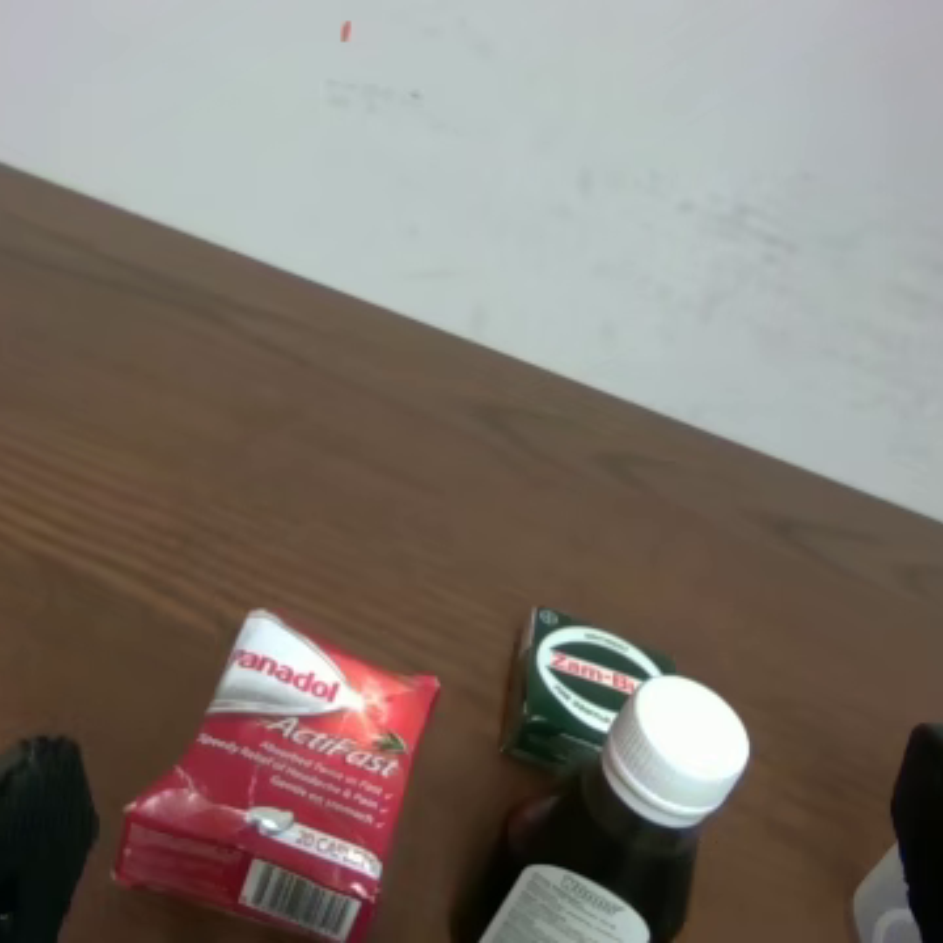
Question: With depth held fixed, what translation aligns the gripper with the bottle?
A. right 2.8 cm, down 10.8 cm B. right 2.8 cm, up 10.8 cm C. left 2.8 cm, up 10.8 cm D. left 2.8 cm, down 10.8 cm
Answer: A. right 2.8 cm, down 10.8 cm

Question: I'm aiming for the green box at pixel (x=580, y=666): left or right from here?
A. left B. right
Answer: B. right

Question: Along the gripper's forward direction, how far do the fingertips have left to the green box?
A. 19.6 cm B. 8.9 cm
Answer: A. 19.6 cm

Question: I need the approach-axis distance from the fingertips to the bottle.
A. 3.4 cm B. 7.1 cm
Answer: B. 7.1 cm

